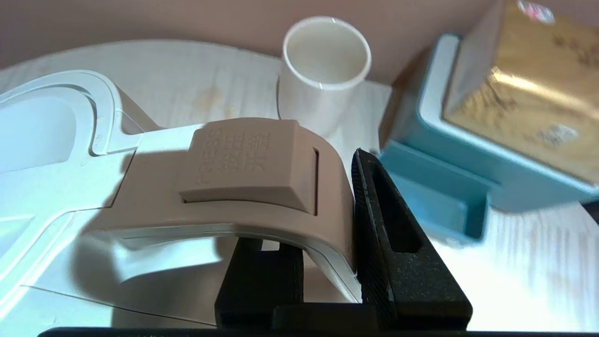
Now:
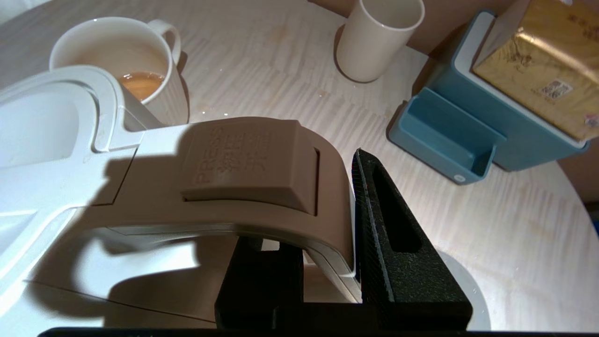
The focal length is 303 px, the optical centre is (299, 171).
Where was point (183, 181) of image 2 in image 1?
on the gripper
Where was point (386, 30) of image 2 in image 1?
[326, 90]
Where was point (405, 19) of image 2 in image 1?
[348, 68]
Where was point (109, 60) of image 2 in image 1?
out of view
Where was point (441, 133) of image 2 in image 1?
[422, 185]
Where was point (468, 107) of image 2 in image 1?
[448, 158]
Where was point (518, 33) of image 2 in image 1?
[493, 76]
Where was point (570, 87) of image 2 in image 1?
[573, 131]
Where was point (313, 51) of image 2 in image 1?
[252, 111]
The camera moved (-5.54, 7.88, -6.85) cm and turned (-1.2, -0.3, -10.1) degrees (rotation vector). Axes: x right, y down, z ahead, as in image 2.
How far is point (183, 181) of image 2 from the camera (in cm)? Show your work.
Same point in image 1: it moves with the camera, so can't triangulate
Depth by eye: about 6.0 cm
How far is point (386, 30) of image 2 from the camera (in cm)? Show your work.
Same point in image 1: (326, 90)
Lens distortion: small
With the camera's turn undone = (326, 90) rotated by (1.2, 0.3, 10.1) degrees = (342, 89)
Shift in y = 89 - 30 = 59 px
Pixels from centre = 89 - 171 = -82 px
Depth = (focal length * move down - pixels from centre * move ahead) / shift = (303 * 7.88 - (-82) * (-6.85)) / 59 = (2387.64 - 561.7) / 59 = 1825.94 / 59 = 30.9 cm
